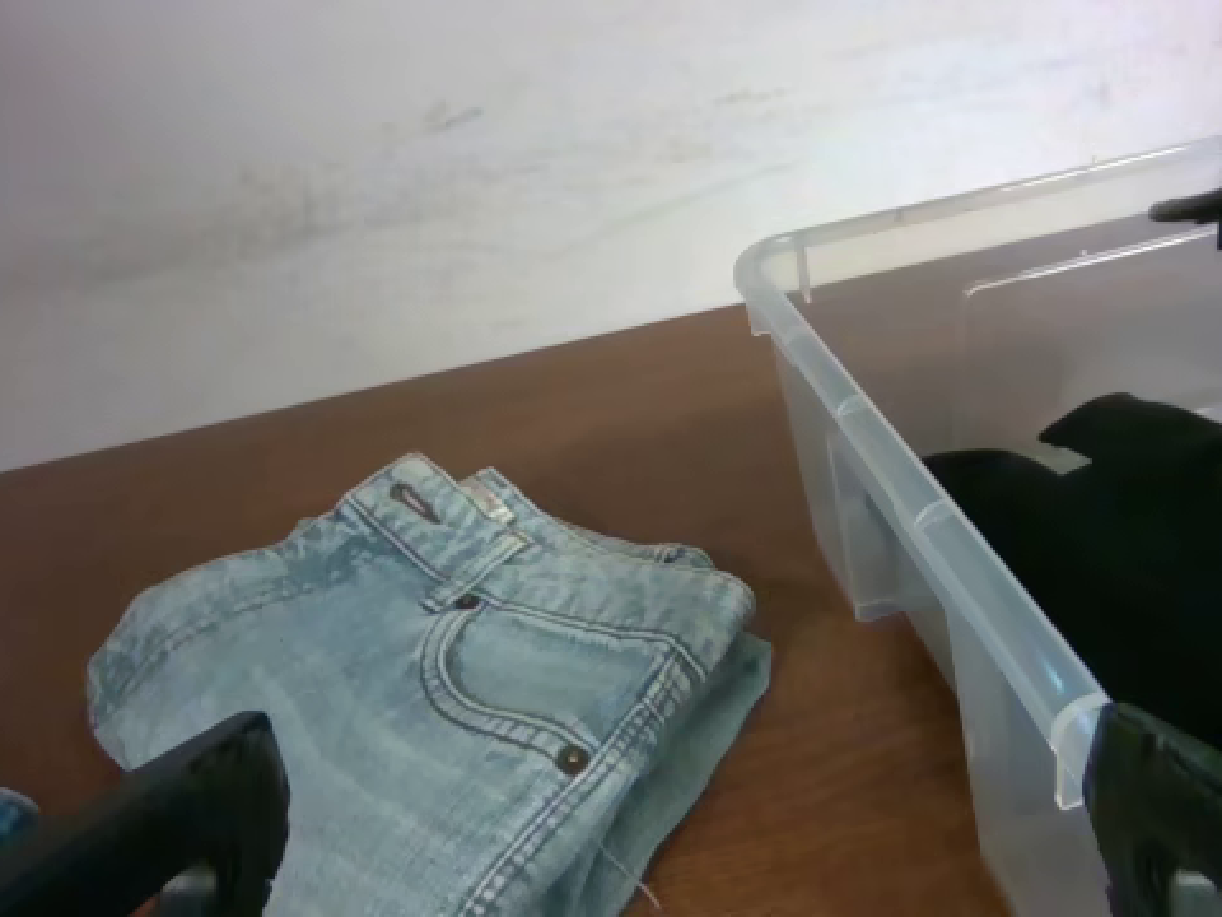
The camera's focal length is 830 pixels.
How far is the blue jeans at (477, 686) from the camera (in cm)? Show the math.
Physical size ≈ 25.6 cm
Opposite edges: (90, 681), (762, 690)
Apparent size = sqrt((762 - 90)^2 + (690 - 681)^2) = 672 px
Distance from the camera = focal length * physical size / apparent size = 830 * 25.6 / 672 = 31.6 cm
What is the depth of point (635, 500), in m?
0.441
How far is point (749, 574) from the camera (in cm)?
37.6
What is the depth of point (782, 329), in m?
0.283
